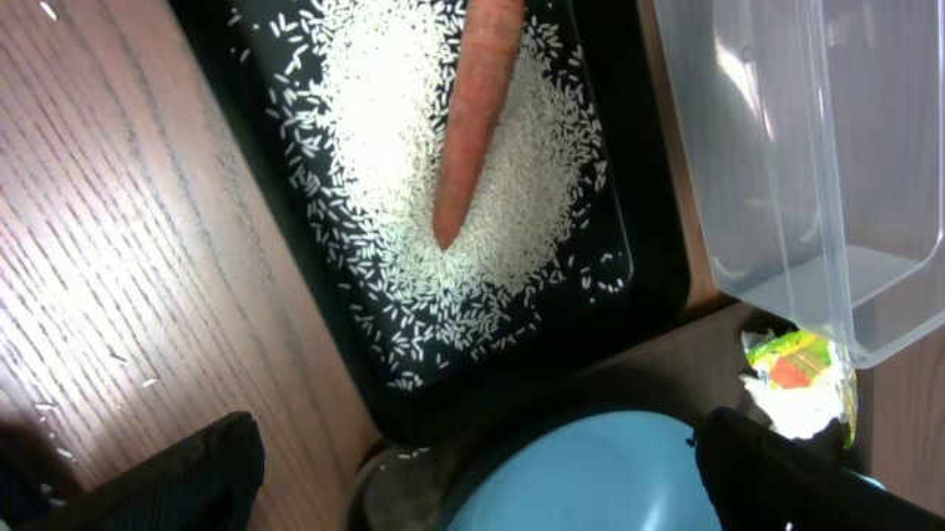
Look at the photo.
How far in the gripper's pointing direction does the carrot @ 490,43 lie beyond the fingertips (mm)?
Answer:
166 millimetres forward.
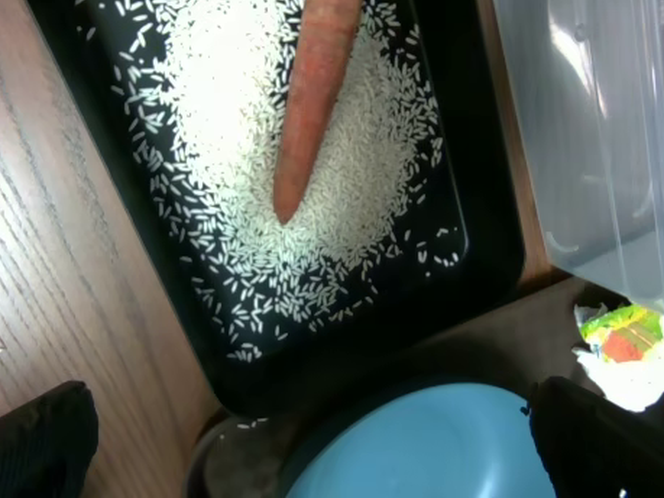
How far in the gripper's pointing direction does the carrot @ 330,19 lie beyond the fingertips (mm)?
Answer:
167 millimetres forward.
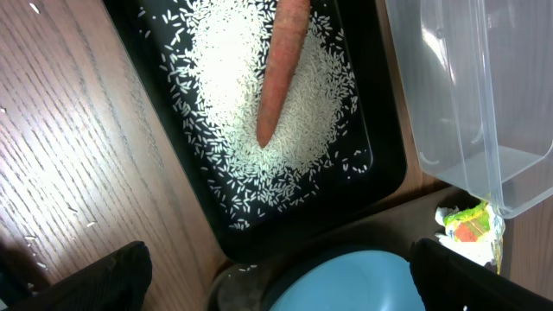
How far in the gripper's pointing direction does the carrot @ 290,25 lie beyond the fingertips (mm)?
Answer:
167 millimetres forward.
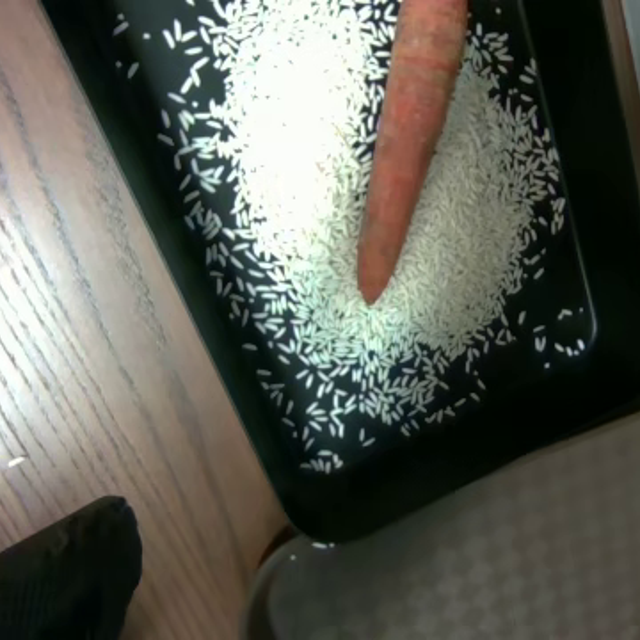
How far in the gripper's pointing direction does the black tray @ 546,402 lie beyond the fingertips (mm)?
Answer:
175 millimetres forward.
